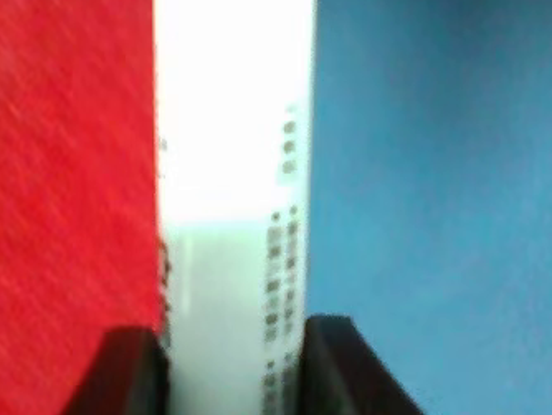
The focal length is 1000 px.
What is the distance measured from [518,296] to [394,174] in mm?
49

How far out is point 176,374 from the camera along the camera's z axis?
0.103m

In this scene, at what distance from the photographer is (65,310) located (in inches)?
11.05

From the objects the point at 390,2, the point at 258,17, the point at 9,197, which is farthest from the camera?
the point at 9,197

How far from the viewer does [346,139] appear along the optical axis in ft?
0.823

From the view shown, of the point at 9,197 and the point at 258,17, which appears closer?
the point at 258,17

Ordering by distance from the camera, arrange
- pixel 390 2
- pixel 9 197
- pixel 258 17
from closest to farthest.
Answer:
pixel 258 17 < pixel 390 2 < pixel 9 197

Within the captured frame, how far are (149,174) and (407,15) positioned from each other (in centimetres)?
8.0

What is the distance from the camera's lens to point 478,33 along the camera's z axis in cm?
24.6

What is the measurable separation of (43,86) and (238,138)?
0.179 metres

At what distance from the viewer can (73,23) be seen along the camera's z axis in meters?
0.251

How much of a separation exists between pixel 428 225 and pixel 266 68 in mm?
180

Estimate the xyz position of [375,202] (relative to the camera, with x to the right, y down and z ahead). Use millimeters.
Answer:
(25, -1, 258)

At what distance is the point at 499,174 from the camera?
0.259m

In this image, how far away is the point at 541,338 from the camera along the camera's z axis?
10.94 inches

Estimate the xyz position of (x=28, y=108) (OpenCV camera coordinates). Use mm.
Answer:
(-65, -26, 258)

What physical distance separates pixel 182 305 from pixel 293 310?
0.011 meters

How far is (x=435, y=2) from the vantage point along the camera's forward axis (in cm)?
24.1

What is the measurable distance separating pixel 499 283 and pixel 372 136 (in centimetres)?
5.4

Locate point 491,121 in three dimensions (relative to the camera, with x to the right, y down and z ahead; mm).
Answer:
(53, -21, 254)

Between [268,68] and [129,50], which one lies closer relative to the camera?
[268,68]

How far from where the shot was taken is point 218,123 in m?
0.088
